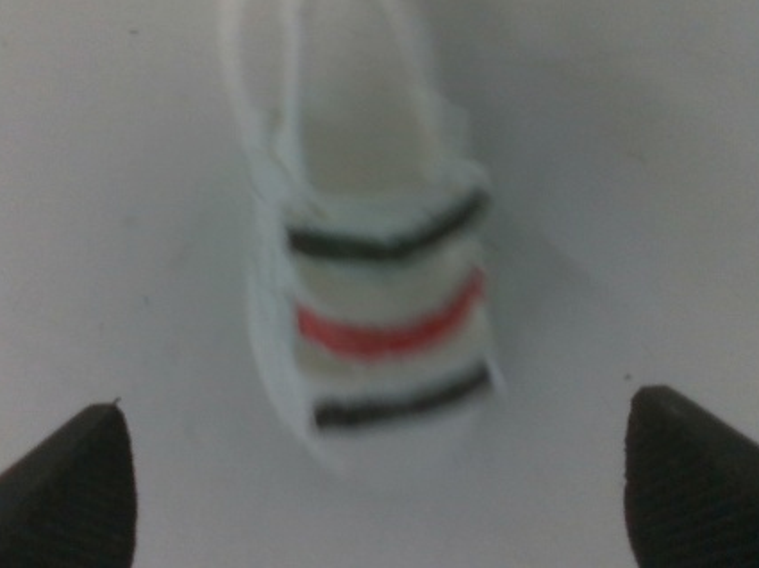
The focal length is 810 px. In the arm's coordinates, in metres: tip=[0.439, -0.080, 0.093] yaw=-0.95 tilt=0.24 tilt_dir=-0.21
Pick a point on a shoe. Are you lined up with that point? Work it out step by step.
Shoe: pixel (365, 229)
Spot straight below the gripper: (331, 324)
Gap right in the image ≈ 0.008 m
Gap up in the image ≈ 0.020 m
Image right, in the arm's axes = (cos(yaw), sin(yaw)) = (cos(-0.95), sin(-0.95)) = (0.582, -0.813)
Image up, in the arm's axes = (-sin(yaw), cos(yaw)) = (0.813, 0.582)
Move = gap right * image right + gap up * image up = 0.008 * (0.582, -0.813) + 0.020 * (0.813, 0.582) = (0.021, 0.005) m
Target = tip + move = (0.439, -0.080) + (0.021, 0.005) = (0.460, -0.075) m
Length of the move = sqrt(0.021^2 + 0.005^2) = 0.022 m
Lined up (within 0.02 m)? 0.022 >= 0.02, so no
